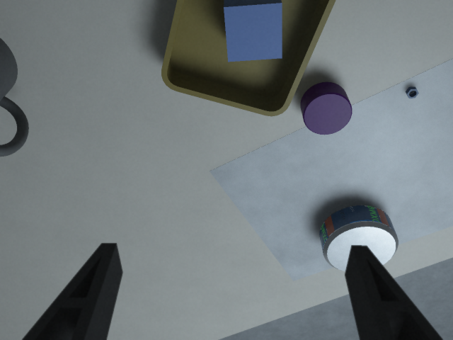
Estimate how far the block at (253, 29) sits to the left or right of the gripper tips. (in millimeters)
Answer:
14 to the right
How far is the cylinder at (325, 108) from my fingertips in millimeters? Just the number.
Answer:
312
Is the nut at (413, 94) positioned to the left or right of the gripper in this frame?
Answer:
right
